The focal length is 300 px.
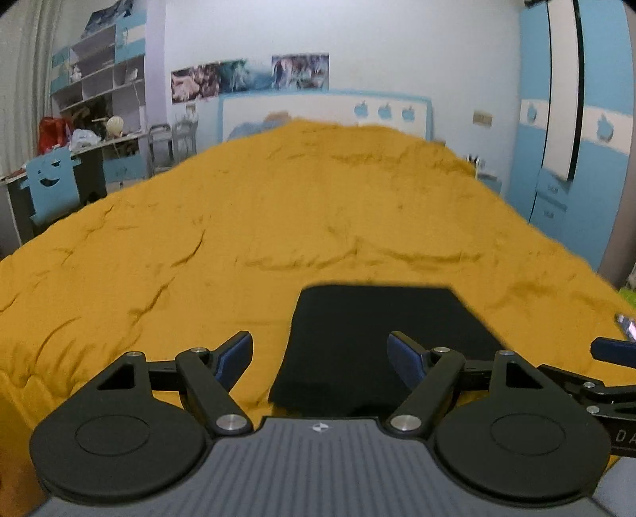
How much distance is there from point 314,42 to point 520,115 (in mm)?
1726

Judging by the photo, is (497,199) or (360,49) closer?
(497,199)

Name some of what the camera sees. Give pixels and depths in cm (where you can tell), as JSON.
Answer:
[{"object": "blue wardrobe", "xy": [576, 139]}, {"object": "headboard", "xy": [326, 115]}, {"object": "blue chair", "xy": [53, 187]}, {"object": "black pants", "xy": [381, 334]}, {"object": "yellow bedspread", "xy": [278, 222], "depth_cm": 74.4}]

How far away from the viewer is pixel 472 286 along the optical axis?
1.529 feet

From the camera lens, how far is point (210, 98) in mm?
2015

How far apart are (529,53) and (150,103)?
3.030 metres

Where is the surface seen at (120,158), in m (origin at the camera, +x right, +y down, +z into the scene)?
(-1.539, -0.821, 1.846)

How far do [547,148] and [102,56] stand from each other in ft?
11.785

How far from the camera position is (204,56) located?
182.7 cm

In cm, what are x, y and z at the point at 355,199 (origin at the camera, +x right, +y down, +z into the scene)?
(12.1, -20.2, 91.8)

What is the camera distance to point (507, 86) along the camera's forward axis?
5.581 feet

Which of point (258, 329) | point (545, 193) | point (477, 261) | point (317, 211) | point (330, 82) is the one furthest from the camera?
point (330, 82)

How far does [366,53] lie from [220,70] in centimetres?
113.4

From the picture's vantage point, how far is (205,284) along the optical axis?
470mm

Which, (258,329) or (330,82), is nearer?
(258,329)

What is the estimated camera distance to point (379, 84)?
187.1 centimetres

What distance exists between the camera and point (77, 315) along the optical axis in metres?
0.316

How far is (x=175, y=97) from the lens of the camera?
201.0 centimetres
